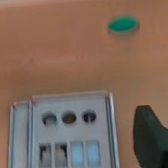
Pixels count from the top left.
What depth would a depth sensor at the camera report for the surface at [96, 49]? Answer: 230 mm
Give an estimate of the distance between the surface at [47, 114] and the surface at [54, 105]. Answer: 7 mm
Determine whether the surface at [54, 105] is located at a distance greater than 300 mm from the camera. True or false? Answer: False
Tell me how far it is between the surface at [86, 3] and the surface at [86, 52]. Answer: 40 mm
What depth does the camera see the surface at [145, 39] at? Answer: 224 mm
